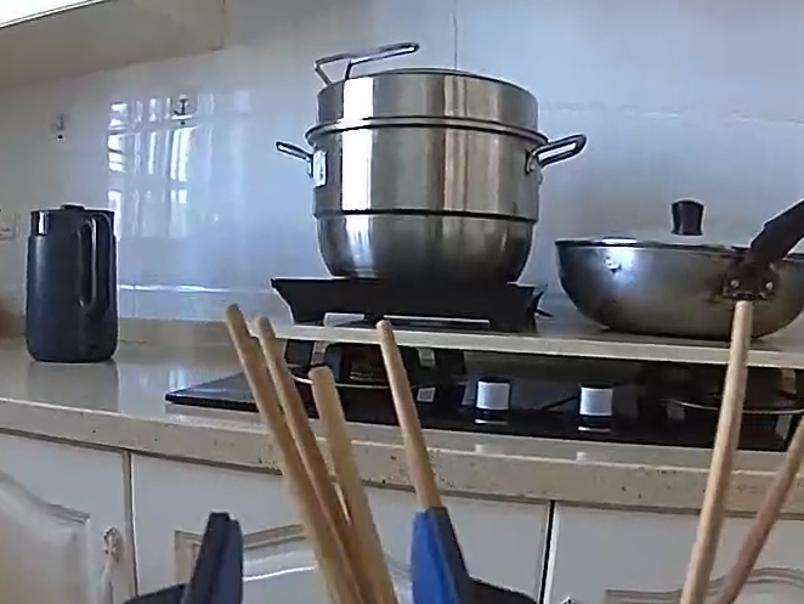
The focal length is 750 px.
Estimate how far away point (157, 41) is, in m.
1.227
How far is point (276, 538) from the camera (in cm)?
68.2
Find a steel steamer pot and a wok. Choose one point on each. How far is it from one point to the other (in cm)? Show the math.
Steel steamer pot: pixel (425, 178), depth: about 79.9 cm
Wok: pixel (680, 287), depth: about 68.8 cm
Difference in the image plane: about 27.6 cm
Depth difference = 79.9 - 68.8 = 11.1 cm
Distance = sqrt(difference in the image plane^2 + depth difference^2) = sqrt(27.6^2 + 11.1^2) = 29.7 cm
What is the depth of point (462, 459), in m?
0.603
